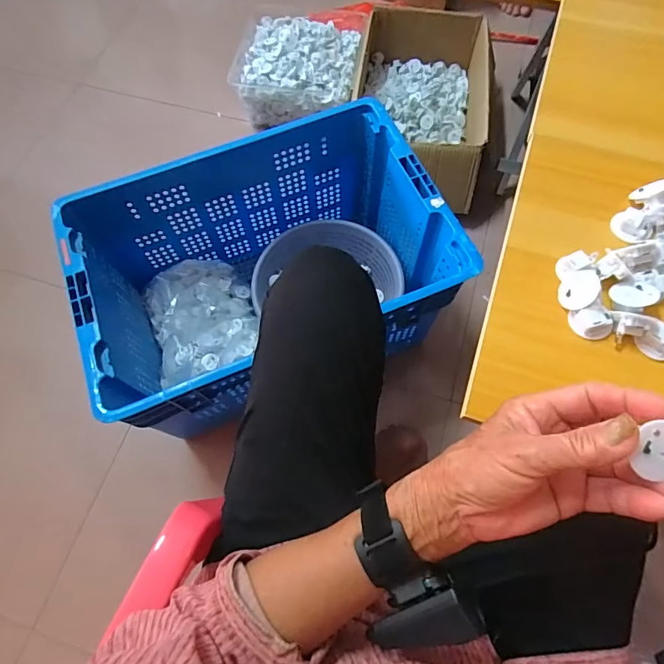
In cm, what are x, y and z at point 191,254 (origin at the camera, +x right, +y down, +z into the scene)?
(-29.7, -16.4, 92.7)

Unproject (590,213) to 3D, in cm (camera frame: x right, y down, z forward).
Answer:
(23.5, -10.8, 39.8)

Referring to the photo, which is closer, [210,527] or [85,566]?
[210,527]

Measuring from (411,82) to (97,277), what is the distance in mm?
927

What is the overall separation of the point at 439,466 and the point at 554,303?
0.177 metres

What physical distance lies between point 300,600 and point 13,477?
3.661ft

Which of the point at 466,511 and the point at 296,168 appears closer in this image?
the point at 466,511

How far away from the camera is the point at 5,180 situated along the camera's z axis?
49.32 inches

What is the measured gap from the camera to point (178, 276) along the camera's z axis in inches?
34.41

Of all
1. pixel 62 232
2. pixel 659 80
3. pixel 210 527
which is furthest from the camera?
pixel 62 232

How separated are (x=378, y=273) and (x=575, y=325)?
1.930ft

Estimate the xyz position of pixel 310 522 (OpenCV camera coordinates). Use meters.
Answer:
(-0.019, 0.169, 0.390)

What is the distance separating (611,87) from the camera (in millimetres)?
464

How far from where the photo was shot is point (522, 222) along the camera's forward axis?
39.1 cm

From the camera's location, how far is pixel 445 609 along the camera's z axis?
0.273 m

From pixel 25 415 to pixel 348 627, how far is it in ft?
3.568

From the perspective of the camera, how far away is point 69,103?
1.201 metres

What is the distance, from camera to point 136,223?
80.1cm

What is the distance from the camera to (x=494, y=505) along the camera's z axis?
0.863ft

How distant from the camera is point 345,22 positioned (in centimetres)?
119.7

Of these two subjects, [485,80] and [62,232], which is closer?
[62,232]

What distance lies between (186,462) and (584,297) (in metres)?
0.781

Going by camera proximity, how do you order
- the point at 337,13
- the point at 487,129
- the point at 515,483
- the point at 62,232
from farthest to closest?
the point at 337,13, the point at 487,129, the point at 62,232, the point at 515,483
